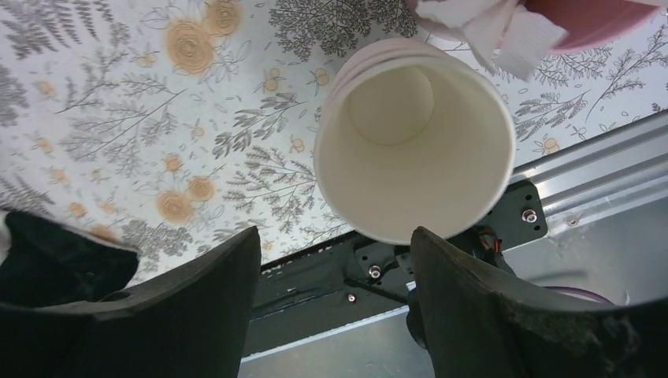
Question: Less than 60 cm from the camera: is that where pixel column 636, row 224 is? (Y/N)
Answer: Y

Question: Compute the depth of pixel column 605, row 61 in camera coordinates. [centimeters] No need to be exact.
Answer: About 29 cm.

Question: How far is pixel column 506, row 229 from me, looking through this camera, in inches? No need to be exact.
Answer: About 14 in from the camera.

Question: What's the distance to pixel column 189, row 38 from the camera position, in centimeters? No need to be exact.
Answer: Around 30 cm.

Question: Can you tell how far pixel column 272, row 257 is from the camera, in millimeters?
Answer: I'd say 402 mm.

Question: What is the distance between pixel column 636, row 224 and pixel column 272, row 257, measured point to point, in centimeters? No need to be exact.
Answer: About 40 cm apart.

